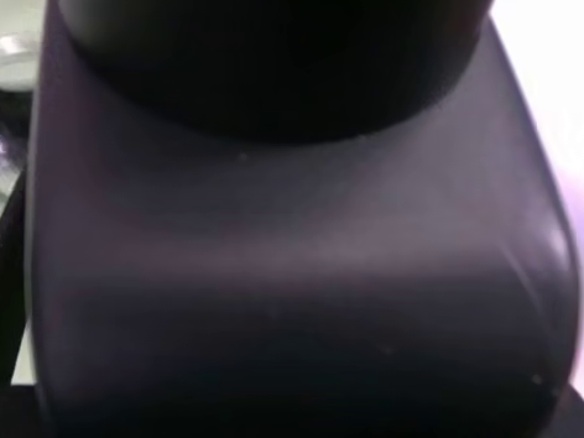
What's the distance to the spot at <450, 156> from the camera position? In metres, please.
0.07 metres

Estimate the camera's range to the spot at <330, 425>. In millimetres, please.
63 millimetres

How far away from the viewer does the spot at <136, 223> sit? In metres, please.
0.06 metres

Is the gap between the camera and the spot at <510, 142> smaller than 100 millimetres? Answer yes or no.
Yes

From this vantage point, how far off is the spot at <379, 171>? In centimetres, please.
7 centimetres

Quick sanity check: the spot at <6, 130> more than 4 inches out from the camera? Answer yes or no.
Yes

